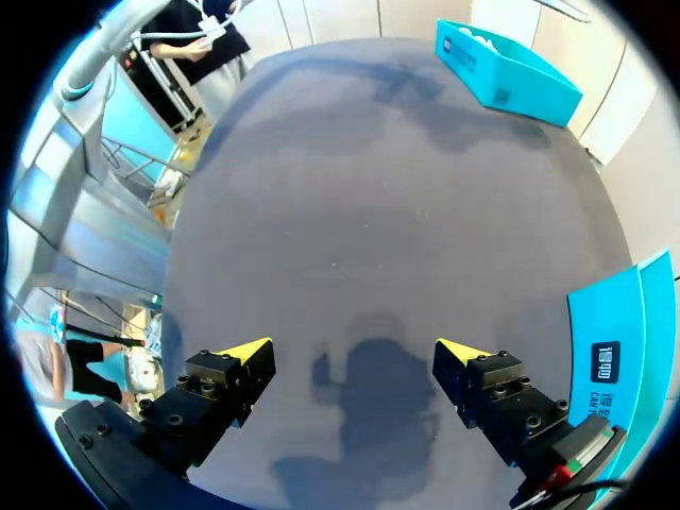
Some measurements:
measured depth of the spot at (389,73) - 40.4 centimetres.
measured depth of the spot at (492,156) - 29.6 centimetres.
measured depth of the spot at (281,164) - 32.9 centimetres.
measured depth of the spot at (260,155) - 34.3 centimetres.
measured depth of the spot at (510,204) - 26.6 centimetres.
